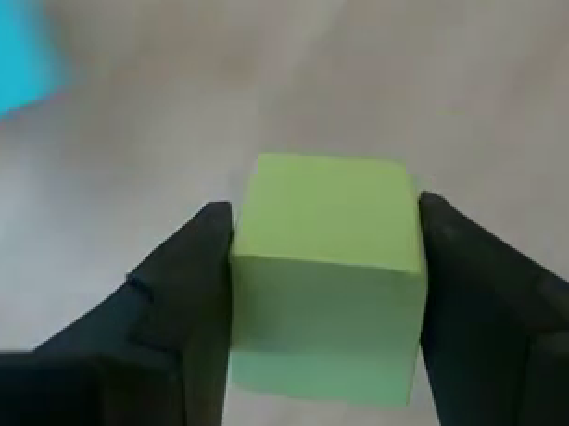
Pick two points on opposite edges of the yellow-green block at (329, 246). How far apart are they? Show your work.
Real size: about 4.0 cm
Edge pixels: (319, 400), (336, 158)
Size in the image = sqrt((336 - 319)^2 + (400 - 158)^2) = 243 px
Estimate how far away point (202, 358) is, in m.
0.074
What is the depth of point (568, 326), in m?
0.062
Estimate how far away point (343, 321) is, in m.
0.089
